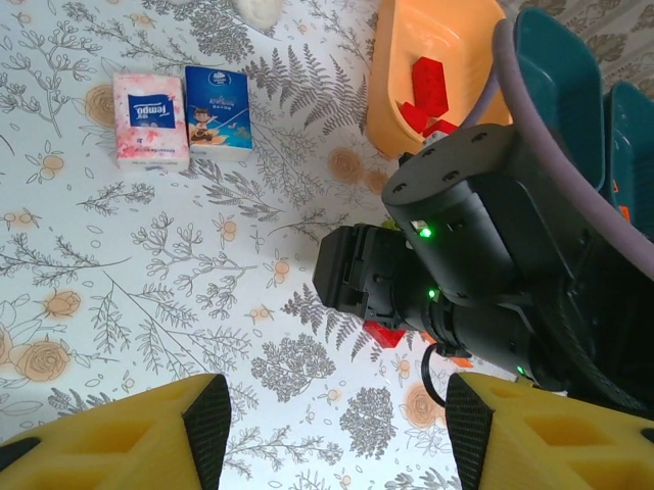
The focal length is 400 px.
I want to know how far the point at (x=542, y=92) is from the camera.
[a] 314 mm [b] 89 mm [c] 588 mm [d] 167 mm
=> [c] 588 mm
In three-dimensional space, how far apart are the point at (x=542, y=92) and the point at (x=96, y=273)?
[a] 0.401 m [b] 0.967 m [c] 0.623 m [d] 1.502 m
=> [c] 0.623 m
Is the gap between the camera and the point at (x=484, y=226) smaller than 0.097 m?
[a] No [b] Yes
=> [a] No
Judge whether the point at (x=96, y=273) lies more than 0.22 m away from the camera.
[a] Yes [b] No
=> [a] Yes
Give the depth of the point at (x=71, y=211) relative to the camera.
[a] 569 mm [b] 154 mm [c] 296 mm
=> [c] 296 mm
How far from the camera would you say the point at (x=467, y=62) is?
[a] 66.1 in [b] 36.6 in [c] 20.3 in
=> [c] 20.3 in
